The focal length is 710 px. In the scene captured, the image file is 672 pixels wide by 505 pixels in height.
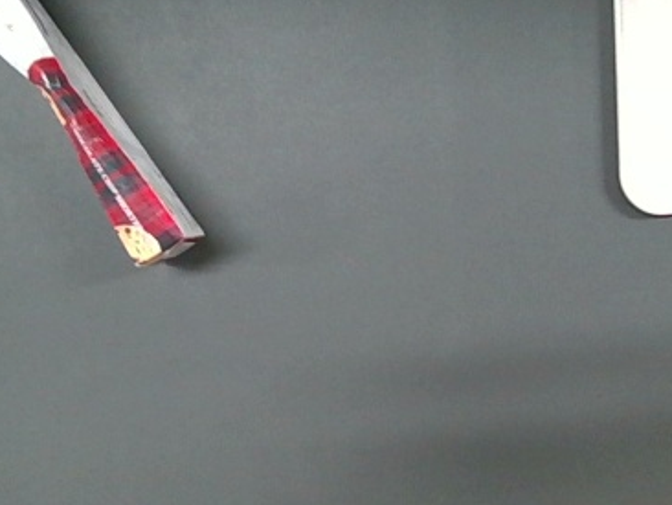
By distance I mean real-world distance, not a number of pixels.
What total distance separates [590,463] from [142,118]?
462 millimetres

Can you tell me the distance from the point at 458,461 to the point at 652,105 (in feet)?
1.077

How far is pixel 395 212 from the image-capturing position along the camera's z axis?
57.0cm

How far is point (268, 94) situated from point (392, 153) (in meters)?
0.106

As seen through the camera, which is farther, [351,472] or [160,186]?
[351,472]

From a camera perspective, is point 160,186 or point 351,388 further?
point 351,388

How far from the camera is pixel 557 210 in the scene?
56.6 centimetres

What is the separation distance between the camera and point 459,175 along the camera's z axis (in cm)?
56.7

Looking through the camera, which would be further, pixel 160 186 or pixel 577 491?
pixel 577 491

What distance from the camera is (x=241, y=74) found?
1.860ft

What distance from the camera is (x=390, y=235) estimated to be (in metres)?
0.572

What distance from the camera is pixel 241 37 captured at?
0.565m

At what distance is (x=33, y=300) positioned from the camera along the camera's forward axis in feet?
1.917

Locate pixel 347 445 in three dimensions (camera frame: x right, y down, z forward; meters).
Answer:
(0.010, 0.161, 0.585)

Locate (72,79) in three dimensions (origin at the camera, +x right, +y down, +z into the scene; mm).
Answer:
(-187, -122, 528)

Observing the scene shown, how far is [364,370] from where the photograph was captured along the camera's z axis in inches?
22.84

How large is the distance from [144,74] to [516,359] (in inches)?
14.62

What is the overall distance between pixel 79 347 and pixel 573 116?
43.7cm

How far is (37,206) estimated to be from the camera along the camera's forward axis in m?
0.579

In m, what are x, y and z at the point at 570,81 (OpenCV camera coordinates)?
(0.184, -0.133, 0.559)

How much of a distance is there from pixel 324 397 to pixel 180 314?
5.29 inches
